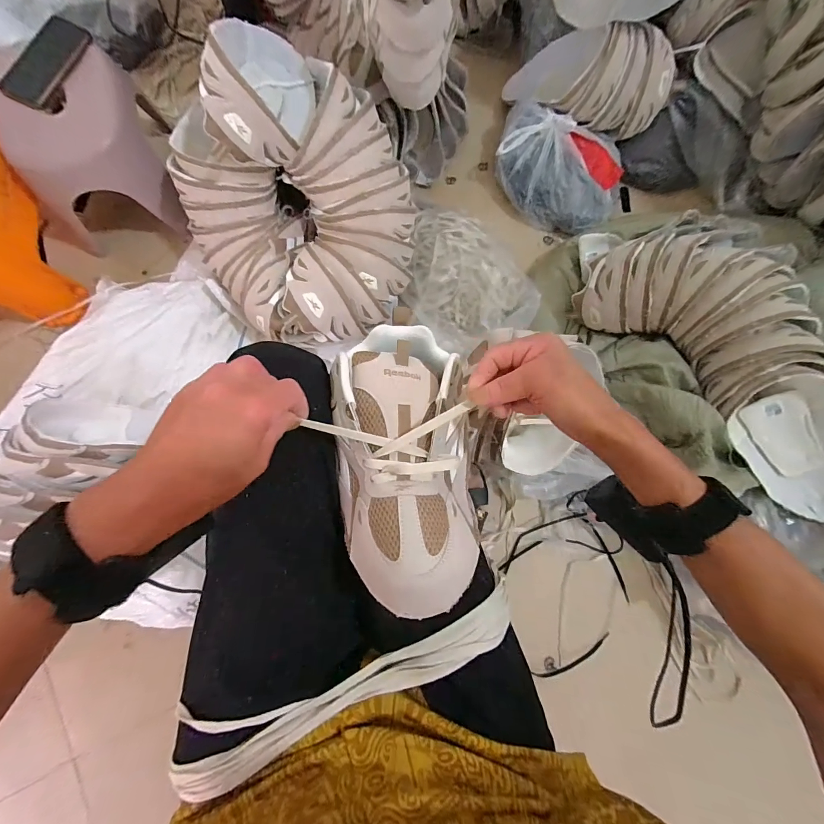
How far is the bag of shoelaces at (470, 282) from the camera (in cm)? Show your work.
Opposite edges: (418, 215), (529, 326)
Physical span ≈ 31.2 cm
Span in pixels = √((529 − 418)² + (326 − 215)²) = 157 px
Focal length ≈ 370 px
Depth = focal length × physical span ÷ span in pixels = 370 × 31.2 ÷ 157 = 73.5 cm
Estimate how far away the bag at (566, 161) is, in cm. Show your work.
Opposite edges: (549, 109), (549, 233)
Physical span ≈ 25.7 cm
Span in pixels = 233 − 109 = 124 px
Depth = focal length × physical span ÷ span in pixels = 370 × 25.7 ÷ 124 = 76.7 cm
